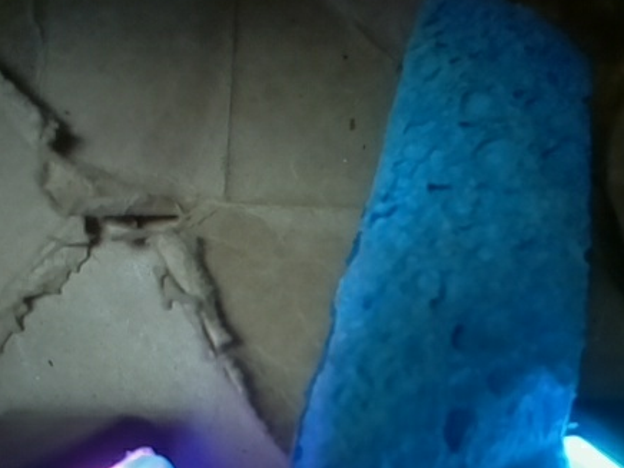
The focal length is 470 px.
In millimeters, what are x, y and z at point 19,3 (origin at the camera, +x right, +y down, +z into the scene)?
(-47, -37, 77)

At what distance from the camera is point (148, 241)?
75 millimetres

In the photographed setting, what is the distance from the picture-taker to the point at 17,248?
75mm

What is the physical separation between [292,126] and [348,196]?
1.5 cm

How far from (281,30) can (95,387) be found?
0.216 feet

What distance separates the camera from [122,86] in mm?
79

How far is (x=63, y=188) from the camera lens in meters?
0.071

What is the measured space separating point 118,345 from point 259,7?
62mm

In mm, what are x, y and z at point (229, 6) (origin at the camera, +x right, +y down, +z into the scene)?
(-14, -40, 85)

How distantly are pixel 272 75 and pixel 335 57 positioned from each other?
1.1cm

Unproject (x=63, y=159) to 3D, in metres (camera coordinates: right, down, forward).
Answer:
(-0.037, -0.011, 0.072)

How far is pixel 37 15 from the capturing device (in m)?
0.078

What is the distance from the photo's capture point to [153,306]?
0.238ft

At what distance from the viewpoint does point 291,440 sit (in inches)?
2.64

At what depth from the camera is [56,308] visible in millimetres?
72

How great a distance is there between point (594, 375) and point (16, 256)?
0.310ft

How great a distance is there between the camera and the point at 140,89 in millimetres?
79
